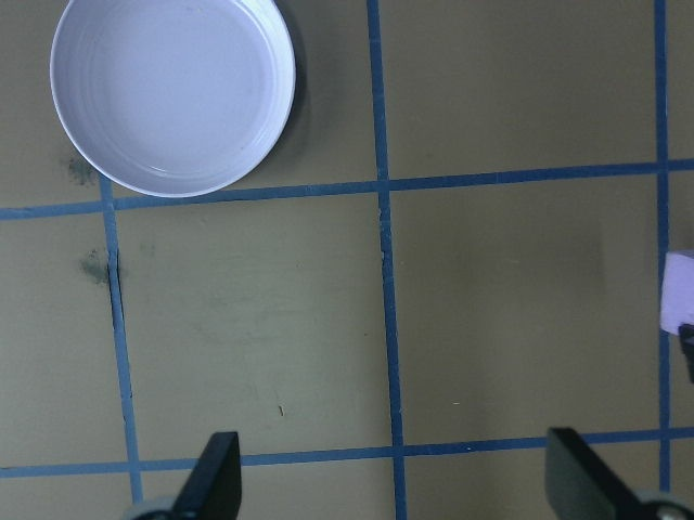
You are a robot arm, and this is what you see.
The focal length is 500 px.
i need the depth for the lavender-white plate @ (174, 98)
a: 62 cm b: 90 cm c: 43 cm d: 131 cm
=> c: 43 cm
Say whether point (80, 222) is located less than 80 cm from the camera that shot this.
a: No b: Yes
=> b: Yes
Give me the depth of point (421, 337).
a: 82 cm b: 45 cm
=> b: 45 cm
For this image, determine the depth of point (265, 165).
a: 43 cm b: 80 cm c: 269 cm d: 147 cm
=> a: 43 cm
i need the depth for point (204, 262)
a: 80 cm b: 44 cm
=> b: 44 cm
Kindly provide the distance between the lavender-white plate @ (174, 98) and point (667, 335).
a: 48 cm b: 33 cm
=> a: 48 cm
Depth of point (598, 161) from the viewer?
a: 43 cm b: 25 cm
=> a: 43 cm
